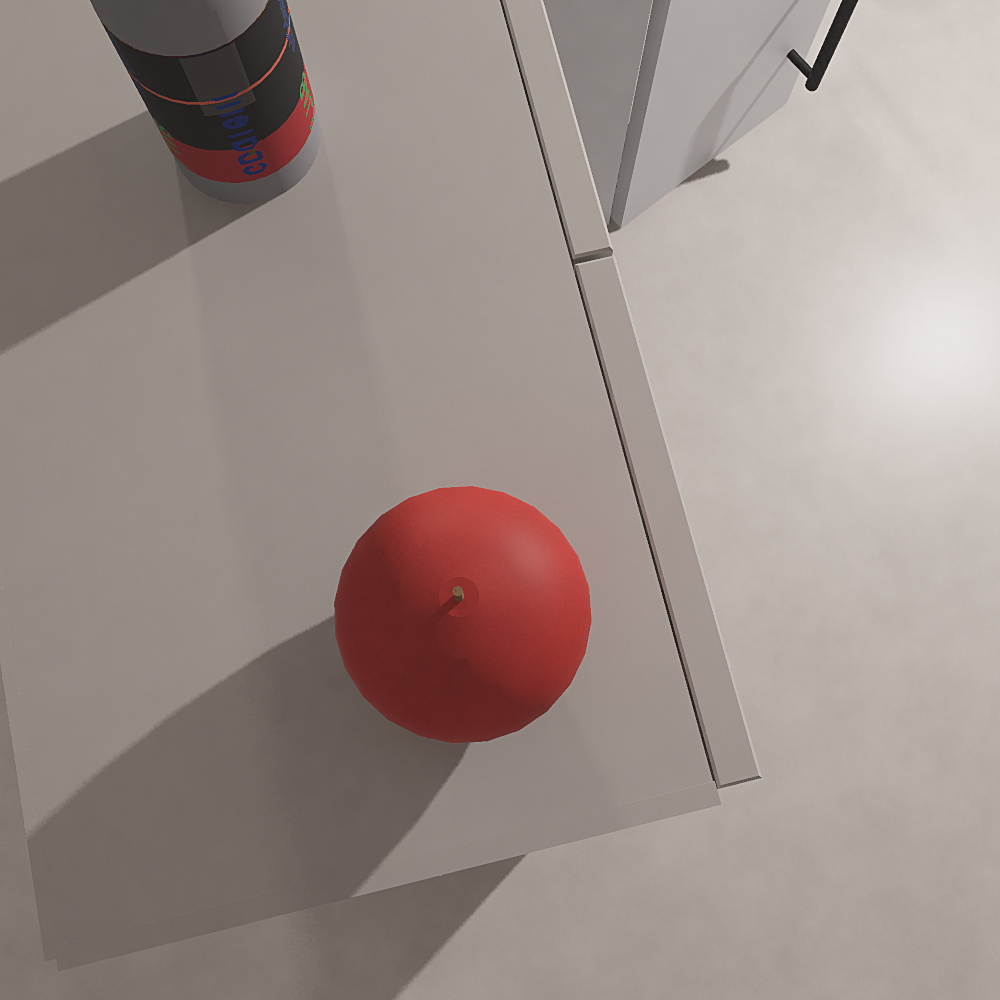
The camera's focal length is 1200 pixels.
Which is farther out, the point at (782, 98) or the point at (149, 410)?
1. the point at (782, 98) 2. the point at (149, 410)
1
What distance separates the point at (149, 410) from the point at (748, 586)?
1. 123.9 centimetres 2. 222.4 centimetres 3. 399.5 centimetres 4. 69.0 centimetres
4
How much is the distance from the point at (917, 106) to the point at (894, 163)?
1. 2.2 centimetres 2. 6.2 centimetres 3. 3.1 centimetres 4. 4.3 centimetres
2
